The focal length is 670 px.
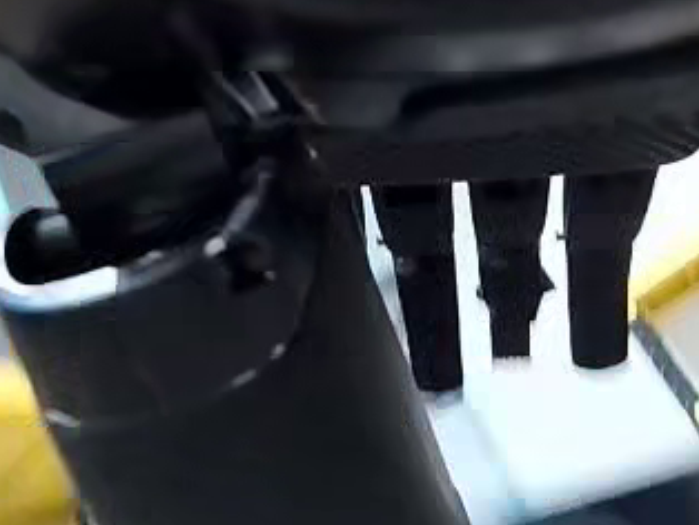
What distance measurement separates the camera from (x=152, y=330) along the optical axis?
6.4cm

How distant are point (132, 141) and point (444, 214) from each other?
0.068 meters

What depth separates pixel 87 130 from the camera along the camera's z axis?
0.068 metres

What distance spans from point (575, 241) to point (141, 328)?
8.8 cm

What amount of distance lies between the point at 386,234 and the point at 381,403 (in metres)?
0.055

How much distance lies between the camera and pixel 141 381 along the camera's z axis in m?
0.064

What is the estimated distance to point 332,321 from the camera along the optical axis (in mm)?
69

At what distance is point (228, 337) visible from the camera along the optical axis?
6.4 cm

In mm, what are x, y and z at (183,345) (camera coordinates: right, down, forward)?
(-15, 8, 63)

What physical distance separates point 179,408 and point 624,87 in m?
0.049

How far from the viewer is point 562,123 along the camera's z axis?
6.4cm

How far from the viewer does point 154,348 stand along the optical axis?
64mm

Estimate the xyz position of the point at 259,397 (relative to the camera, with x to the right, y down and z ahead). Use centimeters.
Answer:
(-0.8, 1.3, 6.4)

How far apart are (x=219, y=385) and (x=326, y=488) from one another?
1.5cm

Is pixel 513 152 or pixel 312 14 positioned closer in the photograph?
pixel 312 14

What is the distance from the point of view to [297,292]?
0.221 feet

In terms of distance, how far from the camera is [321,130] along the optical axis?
68mm

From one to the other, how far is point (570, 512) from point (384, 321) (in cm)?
11.0

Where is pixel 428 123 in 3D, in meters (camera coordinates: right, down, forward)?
(0.008, -0.013, 0.064)
